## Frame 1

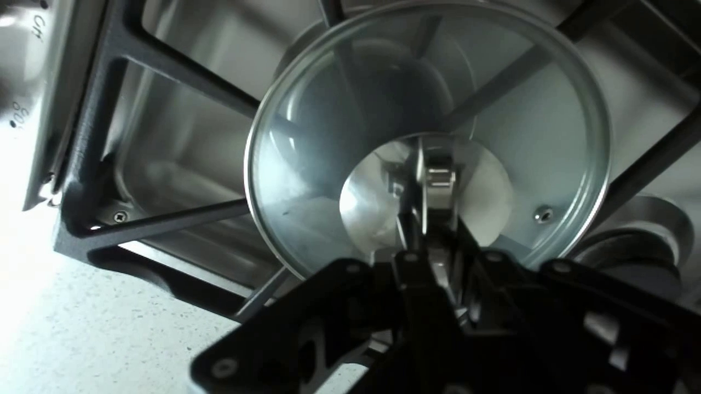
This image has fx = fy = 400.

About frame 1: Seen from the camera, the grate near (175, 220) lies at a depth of 23 cm.
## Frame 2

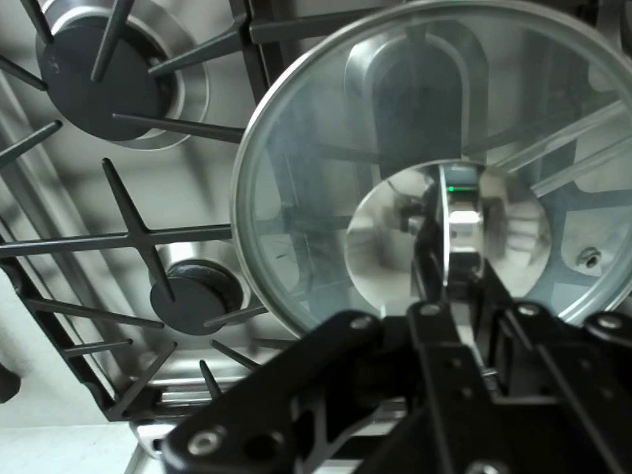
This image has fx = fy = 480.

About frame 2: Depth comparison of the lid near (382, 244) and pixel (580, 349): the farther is the lid near (382, 244).
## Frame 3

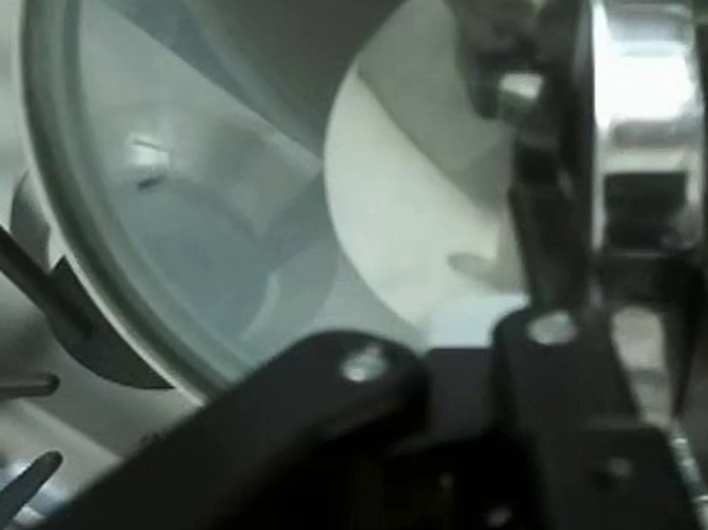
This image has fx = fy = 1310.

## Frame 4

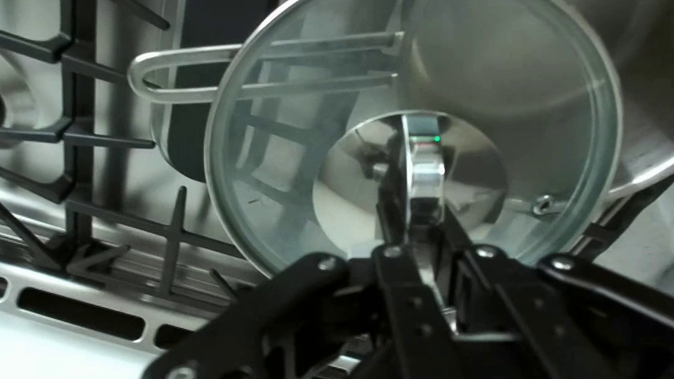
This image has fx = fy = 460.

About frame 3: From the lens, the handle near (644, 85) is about 15 cm away.
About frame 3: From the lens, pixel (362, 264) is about 19 cm away.
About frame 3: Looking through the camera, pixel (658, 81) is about 15 cm away.
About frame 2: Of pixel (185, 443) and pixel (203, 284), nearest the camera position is pixel (185, 443).
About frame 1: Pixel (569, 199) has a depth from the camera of 20 cm.
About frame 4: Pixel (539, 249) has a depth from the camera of 20 cm.
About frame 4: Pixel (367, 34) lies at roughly 17 cm from the camera.
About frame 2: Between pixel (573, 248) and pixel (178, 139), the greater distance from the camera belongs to pixel (178, 139).
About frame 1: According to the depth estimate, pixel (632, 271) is 28 cm from the camera.
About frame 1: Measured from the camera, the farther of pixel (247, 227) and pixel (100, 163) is pixel (247, 227).
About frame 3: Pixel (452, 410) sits 12 cm from the camera.
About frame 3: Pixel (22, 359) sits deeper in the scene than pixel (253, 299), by 26 cm.
